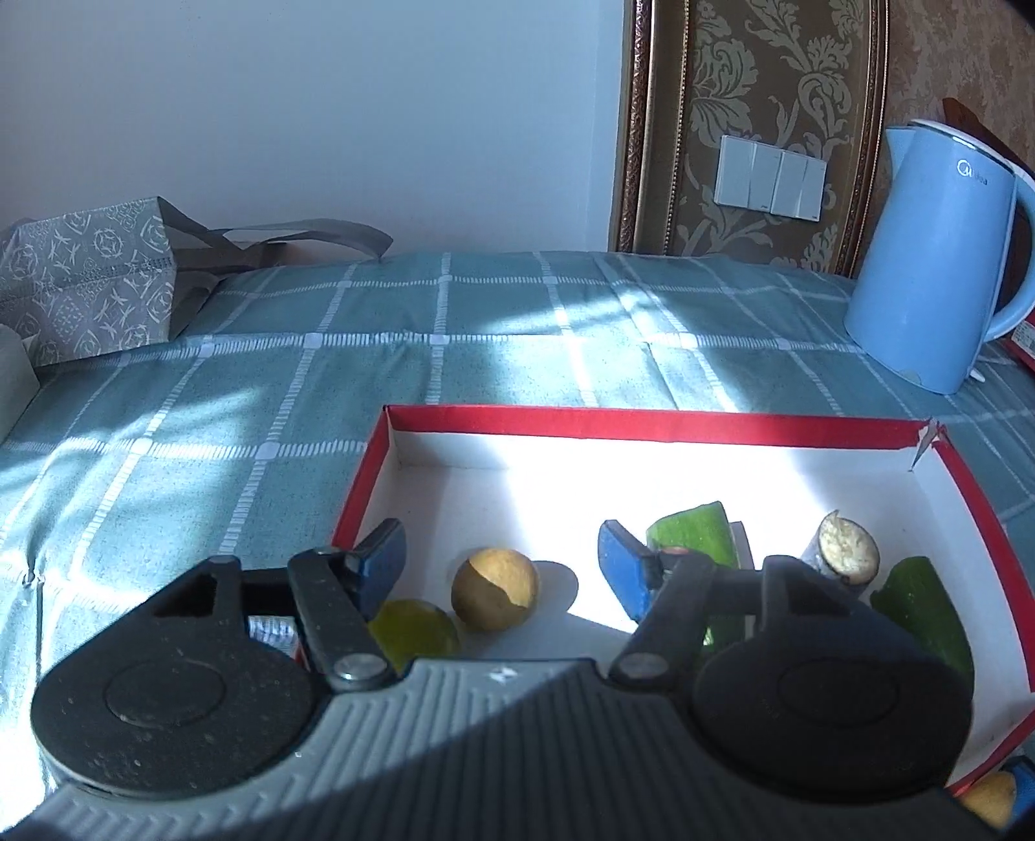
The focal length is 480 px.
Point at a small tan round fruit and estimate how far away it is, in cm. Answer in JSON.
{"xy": [497, 582], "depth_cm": 15.0}
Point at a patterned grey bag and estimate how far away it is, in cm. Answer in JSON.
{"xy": [120, 275], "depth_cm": 29.0}
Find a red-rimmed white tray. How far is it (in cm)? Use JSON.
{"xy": [530, 480], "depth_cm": 21.4}
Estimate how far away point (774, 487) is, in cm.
20.8
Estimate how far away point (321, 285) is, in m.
0.391
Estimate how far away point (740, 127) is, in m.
0.452
